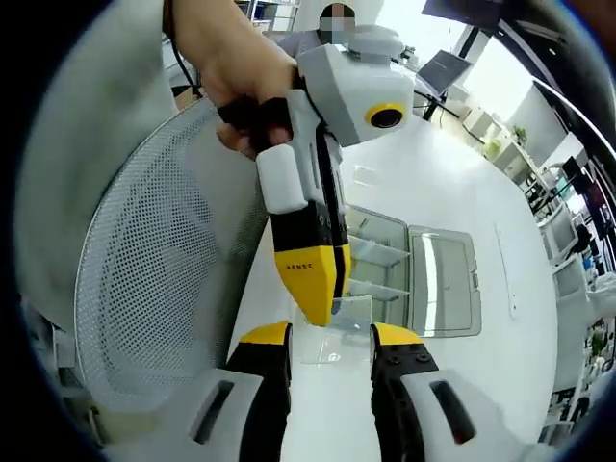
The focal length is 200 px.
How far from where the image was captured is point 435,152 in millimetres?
538

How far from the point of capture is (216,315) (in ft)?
0.701

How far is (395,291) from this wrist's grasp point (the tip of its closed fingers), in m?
0.120

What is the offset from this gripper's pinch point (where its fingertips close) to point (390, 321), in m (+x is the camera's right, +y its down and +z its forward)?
(0.076, 0.062, 0.115)

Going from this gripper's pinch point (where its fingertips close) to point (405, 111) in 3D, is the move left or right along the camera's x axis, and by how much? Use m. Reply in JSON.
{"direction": "right", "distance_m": 0.043}

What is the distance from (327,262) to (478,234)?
1.606 ft

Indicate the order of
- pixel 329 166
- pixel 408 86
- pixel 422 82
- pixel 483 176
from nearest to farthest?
pixel 408 86
pixel 329 166
pixel 483 176
pixel 422 82

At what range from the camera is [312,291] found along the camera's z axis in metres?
0.108

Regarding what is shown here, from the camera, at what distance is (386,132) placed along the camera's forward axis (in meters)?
0.132

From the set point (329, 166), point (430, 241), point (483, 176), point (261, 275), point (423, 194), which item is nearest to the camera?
point (329, 166)

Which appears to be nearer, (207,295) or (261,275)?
(207,295)

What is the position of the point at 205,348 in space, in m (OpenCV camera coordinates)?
(-0.137, 0.133, 0.177)

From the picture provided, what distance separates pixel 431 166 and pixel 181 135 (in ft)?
1.850

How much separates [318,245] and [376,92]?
9.2cm

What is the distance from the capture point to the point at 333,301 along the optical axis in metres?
0.118

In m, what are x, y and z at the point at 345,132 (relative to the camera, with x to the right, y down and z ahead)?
(0.015, -0.073, 0.133)

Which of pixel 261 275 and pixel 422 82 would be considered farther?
pixel 422 82

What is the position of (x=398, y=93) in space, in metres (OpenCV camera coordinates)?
(0.044, -0.084, 0.094)

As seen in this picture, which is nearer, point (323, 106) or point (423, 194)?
point (323, 106)

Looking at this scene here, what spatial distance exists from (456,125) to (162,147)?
14.685 feet

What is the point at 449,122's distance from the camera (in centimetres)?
284.7

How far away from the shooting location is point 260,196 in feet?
1.026

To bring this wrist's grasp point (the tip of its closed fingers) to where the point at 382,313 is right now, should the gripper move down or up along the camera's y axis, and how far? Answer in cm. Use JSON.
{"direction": "down", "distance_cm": 5.4}

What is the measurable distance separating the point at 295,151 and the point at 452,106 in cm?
497.1

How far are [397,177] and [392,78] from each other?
1.152 ft

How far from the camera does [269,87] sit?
92mm

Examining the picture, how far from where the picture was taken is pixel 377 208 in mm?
351
